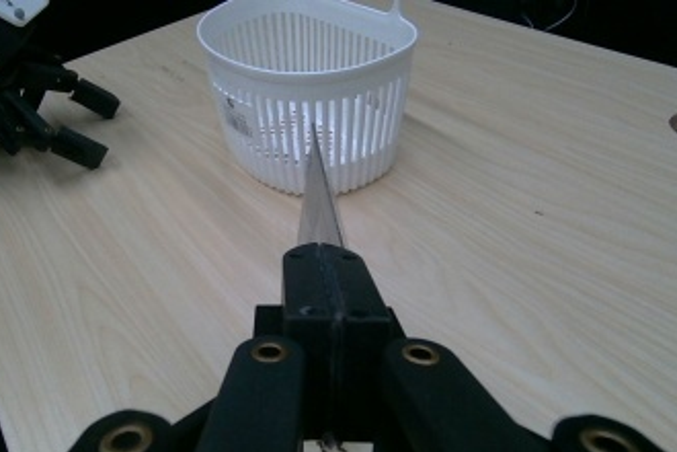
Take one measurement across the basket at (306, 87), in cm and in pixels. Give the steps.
Physical size ~ 12.9 cm
Edge pixels: (216, 97), (407, 97)
Apparent size = 407 - 216 = 191 px
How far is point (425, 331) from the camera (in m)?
0.249
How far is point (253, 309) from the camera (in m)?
0.271
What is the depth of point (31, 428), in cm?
23.3
